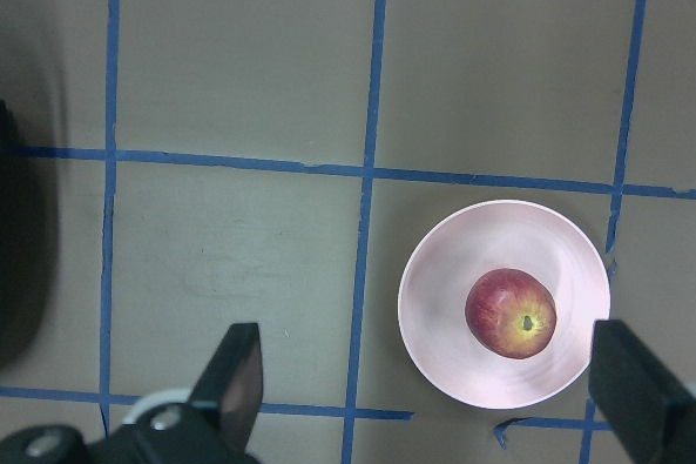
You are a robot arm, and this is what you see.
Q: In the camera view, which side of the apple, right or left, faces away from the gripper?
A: Right.
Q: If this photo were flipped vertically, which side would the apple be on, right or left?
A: Right.
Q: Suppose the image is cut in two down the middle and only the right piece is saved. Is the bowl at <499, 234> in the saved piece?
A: Yes.
